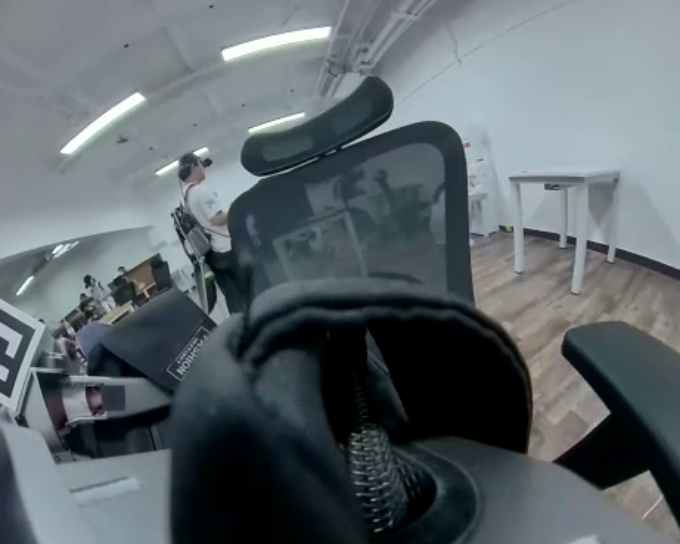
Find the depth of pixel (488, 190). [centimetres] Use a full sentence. Relative to the camera, pixel (488, 190) sits at a depth of 230.6 centimetres.
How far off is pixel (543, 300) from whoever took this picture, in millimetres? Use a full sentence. Relative to the camera, pixel (543, 300) sits at a depth of 1099 millimetres.
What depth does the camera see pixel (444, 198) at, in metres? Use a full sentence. The distance from the camera to pixel (444, 198) is 0.365 metres.
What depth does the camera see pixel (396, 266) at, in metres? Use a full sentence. Along the camera's viewing axis, pixel (396, 266) is 0.388 metres out.
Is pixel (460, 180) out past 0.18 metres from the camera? Yes.
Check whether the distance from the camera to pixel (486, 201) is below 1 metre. No.
